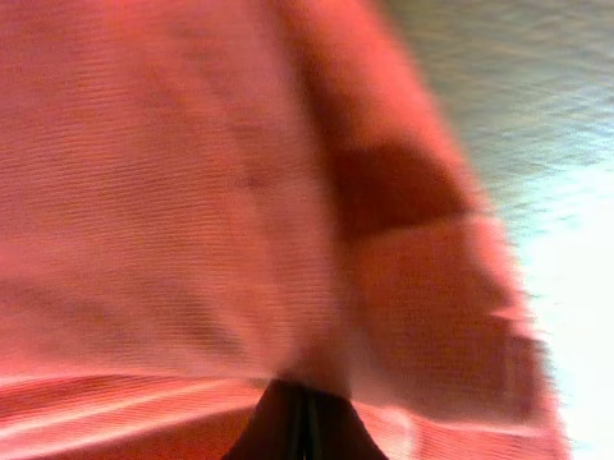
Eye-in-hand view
From the camera's viewpoint, the farther of the point at <50, 362> and the point at <344, 401> is the point at <50, 362>.
In this image, the depth of the point at <50, 253> is roughly 95mm.
From the point at <67, 193> to the point at <50, 362> it is 47mm.
